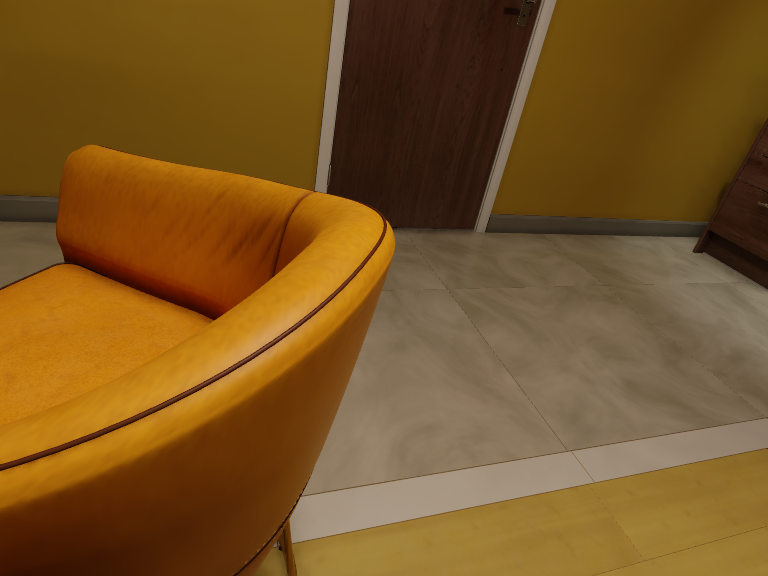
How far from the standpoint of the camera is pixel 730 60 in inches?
94.44

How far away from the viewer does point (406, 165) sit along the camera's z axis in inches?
85.72

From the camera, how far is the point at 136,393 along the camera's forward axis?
0.271 m

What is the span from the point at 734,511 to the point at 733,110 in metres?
2.233

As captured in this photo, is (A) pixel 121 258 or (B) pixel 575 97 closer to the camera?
(A) pixel 121 258

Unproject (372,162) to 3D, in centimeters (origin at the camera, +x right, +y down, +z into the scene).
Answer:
(-5.0, -54.5, 212.0)

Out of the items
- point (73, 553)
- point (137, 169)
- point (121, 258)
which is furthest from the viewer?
point (121, 258)

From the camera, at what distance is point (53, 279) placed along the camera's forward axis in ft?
2.583

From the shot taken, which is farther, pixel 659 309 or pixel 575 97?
pixel 575 97

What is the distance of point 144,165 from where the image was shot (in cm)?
75.5

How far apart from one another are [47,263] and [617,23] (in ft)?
7.962

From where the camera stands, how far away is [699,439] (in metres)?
1.441

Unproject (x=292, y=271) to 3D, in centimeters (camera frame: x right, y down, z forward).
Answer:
(-6.8, -1.2, 36.2)

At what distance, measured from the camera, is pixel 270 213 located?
2.188ft

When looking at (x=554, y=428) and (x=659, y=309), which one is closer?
(x=554, y=428)

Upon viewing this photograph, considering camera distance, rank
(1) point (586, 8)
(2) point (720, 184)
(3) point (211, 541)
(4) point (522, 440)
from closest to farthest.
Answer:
(3) point (211, 541), (4) point (522, 440), (1) point (586, 8), (2) point (720, 184)

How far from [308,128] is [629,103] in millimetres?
1560

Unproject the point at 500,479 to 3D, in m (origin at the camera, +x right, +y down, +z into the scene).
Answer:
(0.284, 0.467, 1.190)

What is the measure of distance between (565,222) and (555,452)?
1.633m

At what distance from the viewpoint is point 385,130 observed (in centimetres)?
206.0

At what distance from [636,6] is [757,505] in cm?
196.2

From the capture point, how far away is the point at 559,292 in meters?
2.080

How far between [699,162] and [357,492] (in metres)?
2.686
